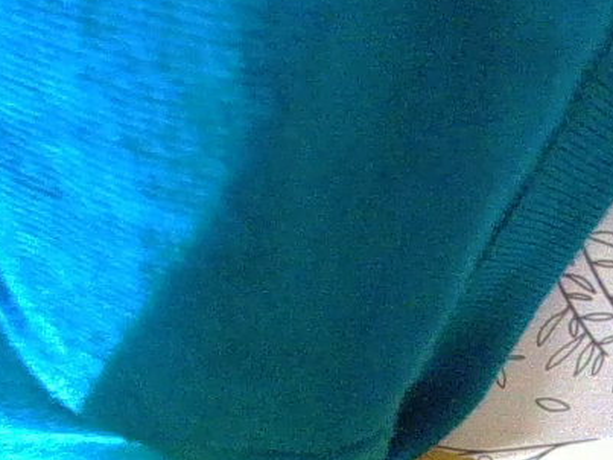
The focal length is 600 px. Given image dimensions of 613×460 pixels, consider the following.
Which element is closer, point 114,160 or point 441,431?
point 114,160

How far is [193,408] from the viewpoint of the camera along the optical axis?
7.5 cm

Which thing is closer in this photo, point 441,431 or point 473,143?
point 473,143

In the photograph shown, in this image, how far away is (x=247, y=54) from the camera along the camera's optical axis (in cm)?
5.6

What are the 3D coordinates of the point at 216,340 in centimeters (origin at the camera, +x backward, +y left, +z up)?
(-7.0, 1.1, -1.3)

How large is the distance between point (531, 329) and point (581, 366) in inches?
0.44

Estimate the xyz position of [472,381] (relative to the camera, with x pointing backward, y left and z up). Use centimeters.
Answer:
(-8.1, -2.3, -2.1)

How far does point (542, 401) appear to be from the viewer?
8.8cm

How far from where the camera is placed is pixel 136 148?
0.198 feet

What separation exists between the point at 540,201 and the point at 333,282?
1.00 inches

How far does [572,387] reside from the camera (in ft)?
0.283

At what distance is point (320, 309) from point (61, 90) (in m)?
0.036

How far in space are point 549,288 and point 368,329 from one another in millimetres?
24

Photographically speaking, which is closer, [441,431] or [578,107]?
[578,107]

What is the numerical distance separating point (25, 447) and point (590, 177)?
0.085 m

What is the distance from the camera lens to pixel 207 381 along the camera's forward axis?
7.3cm

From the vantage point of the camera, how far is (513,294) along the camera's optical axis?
7.5cm

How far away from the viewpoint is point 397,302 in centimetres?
7.0

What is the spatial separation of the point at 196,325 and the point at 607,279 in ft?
0.173

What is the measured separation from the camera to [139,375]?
0.243ft

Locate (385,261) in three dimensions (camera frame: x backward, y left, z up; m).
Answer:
(-0.067, -0.009, -0.004)
